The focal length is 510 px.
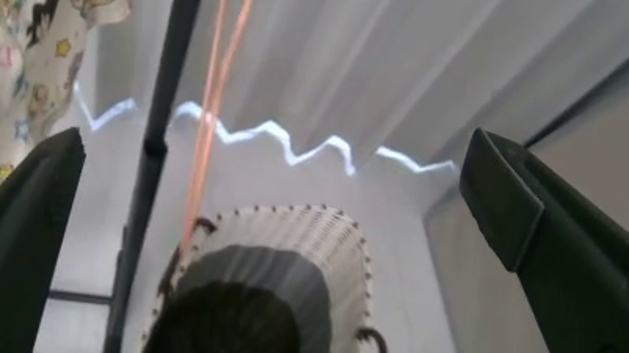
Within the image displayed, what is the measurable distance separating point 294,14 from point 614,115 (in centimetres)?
72.5

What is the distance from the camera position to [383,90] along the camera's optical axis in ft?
4.471

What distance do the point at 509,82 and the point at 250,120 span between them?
27.50 inches

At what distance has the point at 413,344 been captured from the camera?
1.364 metres

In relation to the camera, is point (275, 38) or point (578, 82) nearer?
point (275, 38)

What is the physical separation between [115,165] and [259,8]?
0.551 m

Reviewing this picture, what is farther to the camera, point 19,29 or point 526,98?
point 526,98

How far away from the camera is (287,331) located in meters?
1.111

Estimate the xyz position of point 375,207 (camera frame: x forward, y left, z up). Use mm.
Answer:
(1538, -172, -90)

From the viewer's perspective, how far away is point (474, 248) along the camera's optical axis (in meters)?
1.427

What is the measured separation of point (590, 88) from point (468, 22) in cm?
44.5

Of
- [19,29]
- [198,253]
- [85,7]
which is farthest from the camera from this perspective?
[198,253]

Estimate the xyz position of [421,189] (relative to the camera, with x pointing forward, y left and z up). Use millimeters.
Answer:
(1641, -322, -36)

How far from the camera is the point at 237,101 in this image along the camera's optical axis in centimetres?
136.3

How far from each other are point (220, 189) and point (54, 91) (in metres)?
0.843

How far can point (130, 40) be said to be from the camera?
1.136m

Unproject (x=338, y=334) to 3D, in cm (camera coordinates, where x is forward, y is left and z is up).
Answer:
(92.0, -3.8, -27.9)

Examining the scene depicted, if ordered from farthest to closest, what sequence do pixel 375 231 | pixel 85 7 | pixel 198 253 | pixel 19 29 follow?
pixel 375 231
pixel 198 253
pixel 85 7
pixel 19 29

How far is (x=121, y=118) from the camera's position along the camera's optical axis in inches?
52.69

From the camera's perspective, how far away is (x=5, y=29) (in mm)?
359

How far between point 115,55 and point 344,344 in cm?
82.6

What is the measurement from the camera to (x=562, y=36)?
1.278 m

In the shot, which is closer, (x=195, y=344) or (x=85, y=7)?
(x=85, y=7)
